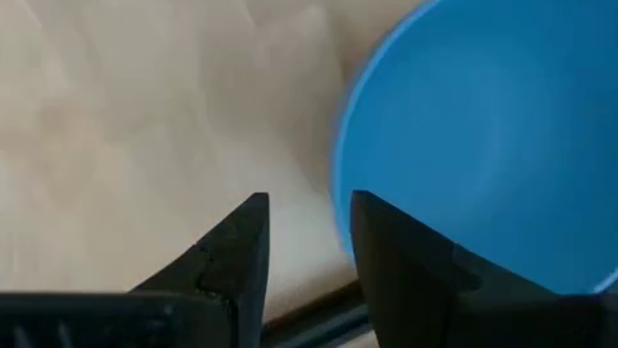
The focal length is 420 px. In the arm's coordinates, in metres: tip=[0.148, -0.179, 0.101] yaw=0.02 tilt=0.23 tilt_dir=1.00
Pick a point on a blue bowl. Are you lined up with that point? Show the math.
Blue bowl: pixel (497, 123)
Going straight down, the gripper lands at: (258, 138)
Gap right in the picture ≈ 0.127 m
Gap up in the picture ≈ 0.008 m
Picture right, in the arm's axes = (cos(yaw), sin(yaw)) = (cos(0.02), sin(0.02)) = (1.000, 0.020)
Picture up, in the arm's axes = (-sin(yaw), cos(yaw)) = (-0.020, 1.000)
Move = gap right * picture right + gap up * picture up = 0.127 * (1.000, 0.020) + 0.008 * (-0.020, 1.000) = (0.127, 0.011) m
New position = tip + move = (0.148, -0.179) + (0.127, 0.011) = (0.275, -0.168) m
Distance to move = sqrt(0.127^2 + 0.011^2) = 0.127 m
Lined up (within 0.02 m)? 0.127 >= 0.02, so no
